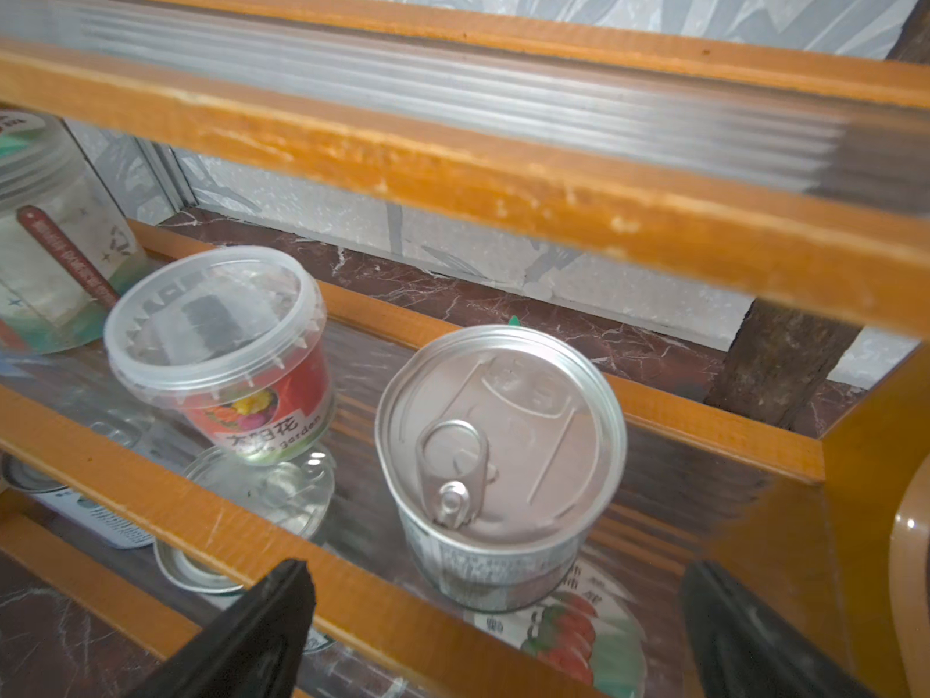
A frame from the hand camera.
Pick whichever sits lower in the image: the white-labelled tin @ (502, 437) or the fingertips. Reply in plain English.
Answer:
The fingertips are lower in the image.
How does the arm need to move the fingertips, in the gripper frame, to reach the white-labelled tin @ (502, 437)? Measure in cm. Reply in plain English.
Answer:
0.1 centimeters to the right, 1.3 centimeters up and 3.4 centimeters forward in the gripper frame.
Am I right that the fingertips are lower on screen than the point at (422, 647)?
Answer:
No.
